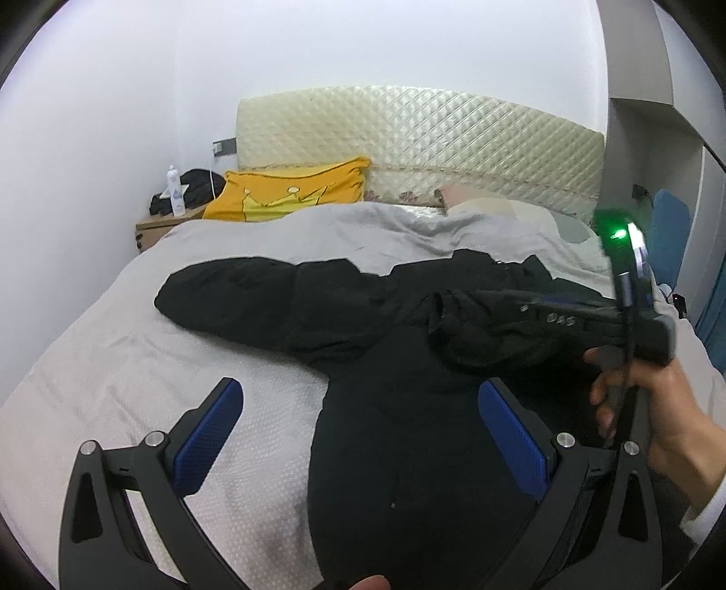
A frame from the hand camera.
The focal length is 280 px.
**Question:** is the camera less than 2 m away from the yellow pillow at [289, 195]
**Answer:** yes

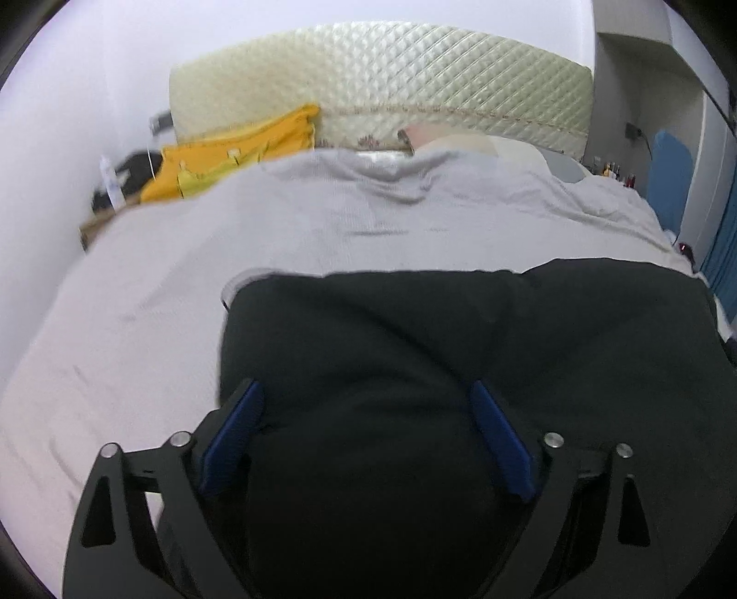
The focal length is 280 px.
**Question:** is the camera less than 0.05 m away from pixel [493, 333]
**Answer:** no

